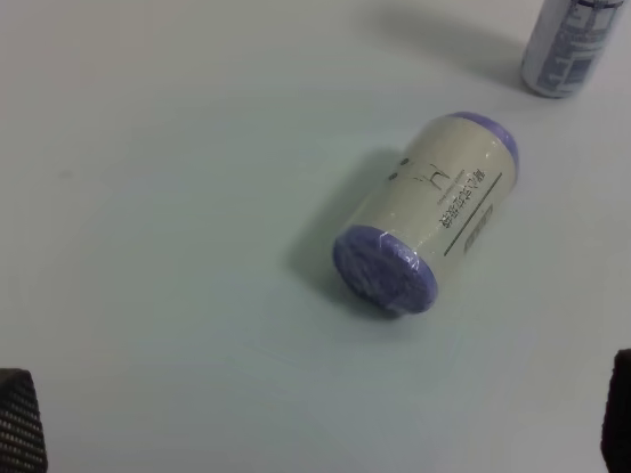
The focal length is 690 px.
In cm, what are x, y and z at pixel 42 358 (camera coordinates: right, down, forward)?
(-14.4, 6.5, 36.7)

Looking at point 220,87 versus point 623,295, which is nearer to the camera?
point 623,295

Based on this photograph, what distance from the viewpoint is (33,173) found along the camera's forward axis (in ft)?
1.440

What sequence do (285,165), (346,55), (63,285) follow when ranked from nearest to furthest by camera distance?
1. (63,285)
2. (285,165)
3. (346,55)

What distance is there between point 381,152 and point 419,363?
15.3 centimetres

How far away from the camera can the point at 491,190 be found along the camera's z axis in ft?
1.288

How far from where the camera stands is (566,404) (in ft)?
1.186

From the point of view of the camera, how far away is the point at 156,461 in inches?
13.25

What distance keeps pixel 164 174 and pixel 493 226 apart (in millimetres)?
208

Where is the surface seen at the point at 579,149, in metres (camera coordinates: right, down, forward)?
(0.174, -0.057, 0.469)

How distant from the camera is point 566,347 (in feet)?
1.250

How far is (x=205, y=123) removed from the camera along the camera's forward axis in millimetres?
470

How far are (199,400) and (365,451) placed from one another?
88 mm

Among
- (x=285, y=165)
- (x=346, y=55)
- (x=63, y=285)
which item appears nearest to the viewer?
(x=63, y=285)

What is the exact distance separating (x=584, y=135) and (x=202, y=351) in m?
0.294

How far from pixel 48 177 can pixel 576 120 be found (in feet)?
1.156

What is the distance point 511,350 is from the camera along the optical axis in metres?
0.378

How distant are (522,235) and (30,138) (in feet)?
1.046

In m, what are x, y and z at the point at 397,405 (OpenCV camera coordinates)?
(0.042, 0.087, 0.357)

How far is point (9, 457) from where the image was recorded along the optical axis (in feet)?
0.351

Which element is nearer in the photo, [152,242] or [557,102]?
[152,242]

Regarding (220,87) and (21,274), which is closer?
(21,274)

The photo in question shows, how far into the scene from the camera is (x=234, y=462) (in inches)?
13.28
